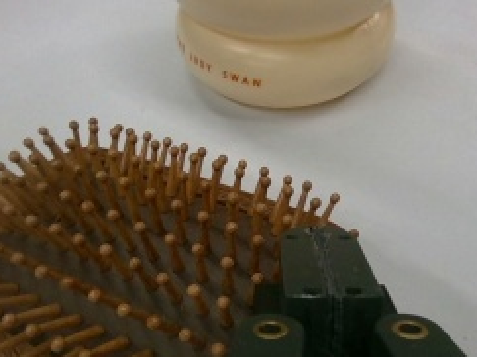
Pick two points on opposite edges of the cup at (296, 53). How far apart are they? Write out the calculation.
True size ~ 9.2 cm
Endpoints: (183, 53), (387, 53)
Size in pixels = 387 - 183 = 204 px
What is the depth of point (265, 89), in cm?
18.1
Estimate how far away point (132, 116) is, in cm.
20.0
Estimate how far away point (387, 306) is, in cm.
8.2
